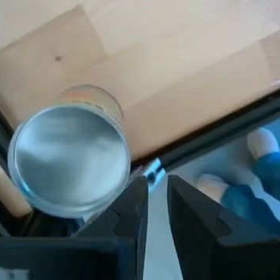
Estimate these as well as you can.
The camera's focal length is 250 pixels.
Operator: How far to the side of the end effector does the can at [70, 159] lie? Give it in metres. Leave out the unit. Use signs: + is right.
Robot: -0.047
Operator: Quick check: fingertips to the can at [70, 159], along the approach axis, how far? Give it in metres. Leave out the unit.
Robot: 0.046
